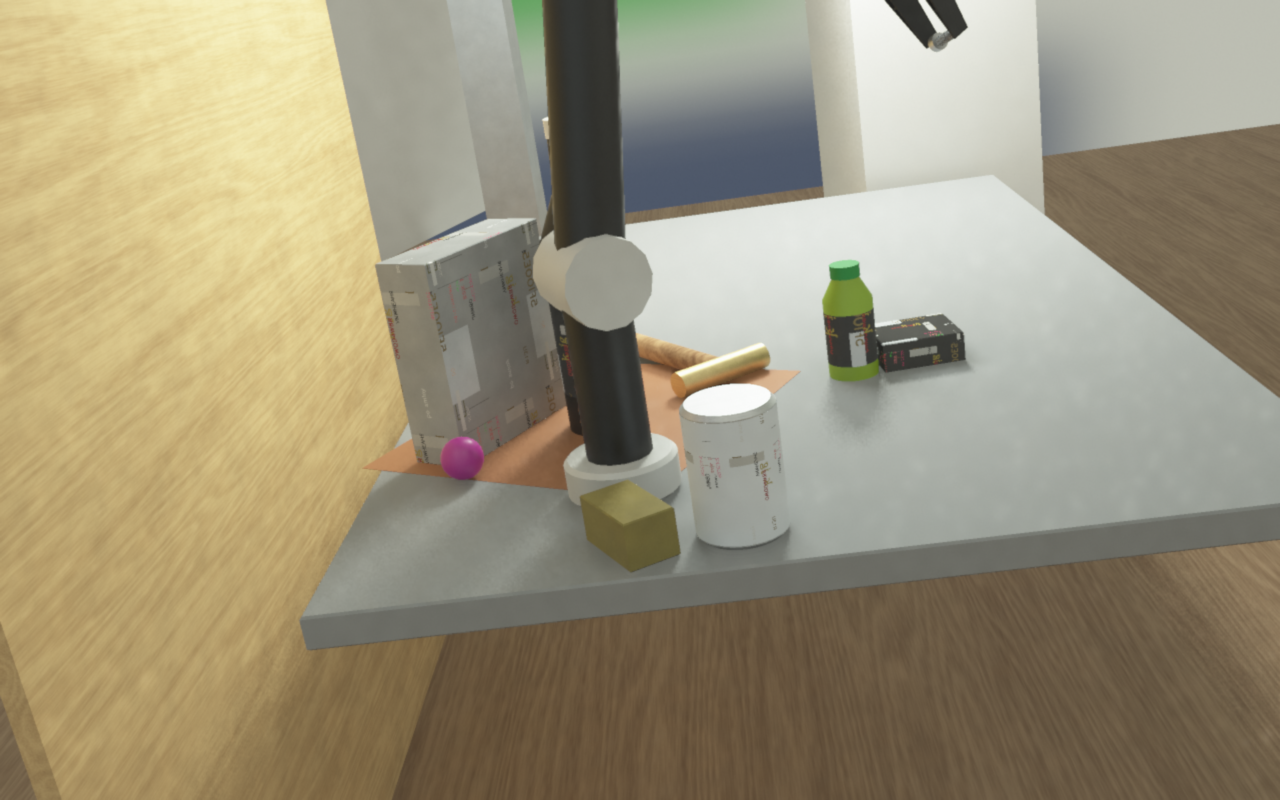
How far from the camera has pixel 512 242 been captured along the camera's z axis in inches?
50.25

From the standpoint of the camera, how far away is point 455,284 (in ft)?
3.973

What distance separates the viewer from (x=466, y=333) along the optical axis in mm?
1228

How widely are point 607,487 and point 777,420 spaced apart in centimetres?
15.2

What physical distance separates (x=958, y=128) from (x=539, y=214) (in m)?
2.374

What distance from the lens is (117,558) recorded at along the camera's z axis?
1.187 metres

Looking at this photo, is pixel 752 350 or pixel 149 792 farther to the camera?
pixel 752 350

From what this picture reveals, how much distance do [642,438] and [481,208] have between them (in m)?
5.308

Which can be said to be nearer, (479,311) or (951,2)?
(951,2)

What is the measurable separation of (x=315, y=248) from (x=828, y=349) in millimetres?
879

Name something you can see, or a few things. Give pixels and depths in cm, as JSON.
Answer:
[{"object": "can", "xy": [735, 466], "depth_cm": 97.0}, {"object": "bottle", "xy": [849, 324], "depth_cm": 129.4}]

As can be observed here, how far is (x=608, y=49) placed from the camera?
39.54 inches

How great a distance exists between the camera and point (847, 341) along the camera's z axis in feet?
4.266

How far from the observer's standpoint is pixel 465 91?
4216 mm

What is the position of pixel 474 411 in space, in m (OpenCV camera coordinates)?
(-0.157, 0.011, 1.245)

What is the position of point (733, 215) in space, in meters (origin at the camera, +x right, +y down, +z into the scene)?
(0.152, -0.300, 2.139)

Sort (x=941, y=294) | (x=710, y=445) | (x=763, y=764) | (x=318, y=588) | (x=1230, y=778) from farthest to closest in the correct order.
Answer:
(x=763, y=764) > (x=1230, y=778) > (x=941, y=294) > (x=318, y=588) > (x=710, y=445)

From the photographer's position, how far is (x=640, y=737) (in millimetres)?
1972
